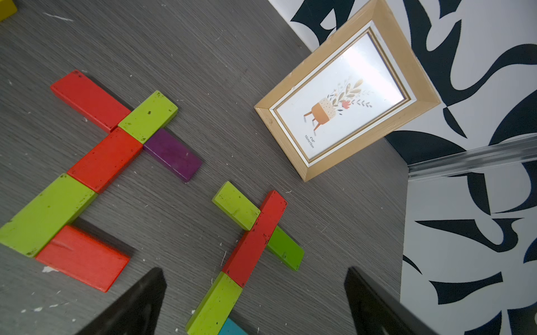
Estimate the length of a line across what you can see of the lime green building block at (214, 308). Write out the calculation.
Real span: about 3.3 cm
Edges: (201, 300), (227, 317)
Span in the image = sqrt((227 - 201)^2 + (317 - 300)^2) = 31 px
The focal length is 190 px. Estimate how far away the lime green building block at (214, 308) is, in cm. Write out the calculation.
Depth = focal length * real span / span in the image = 190 * 3.3 / 31 = 20.2 cm
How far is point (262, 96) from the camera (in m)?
0.321
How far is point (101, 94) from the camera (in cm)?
19.4
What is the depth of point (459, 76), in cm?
37.9
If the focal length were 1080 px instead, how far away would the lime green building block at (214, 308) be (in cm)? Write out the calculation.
Depth = focal length * real span / span in the image = 1080 * 3.3 / 31 = 115.0 cm
